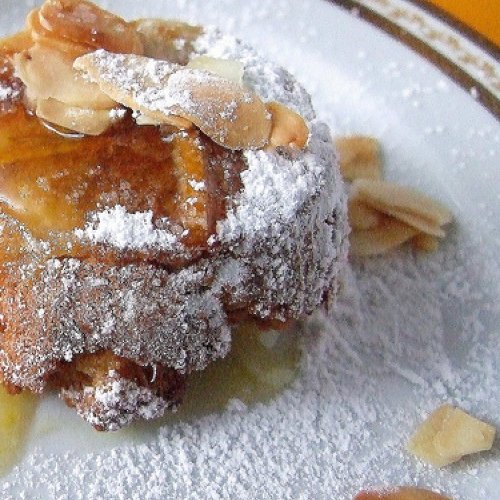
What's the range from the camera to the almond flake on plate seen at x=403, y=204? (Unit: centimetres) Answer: 19.7 centimetres
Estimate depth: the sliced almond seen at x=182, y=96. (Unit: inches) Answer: 6.5 inches
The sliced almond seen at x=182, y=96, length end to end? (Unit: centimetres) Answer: 2.8 centimetres
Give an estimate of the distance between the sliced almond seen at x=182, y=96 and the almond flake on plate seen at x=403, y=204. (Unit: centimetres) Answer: 4.9 centimetres
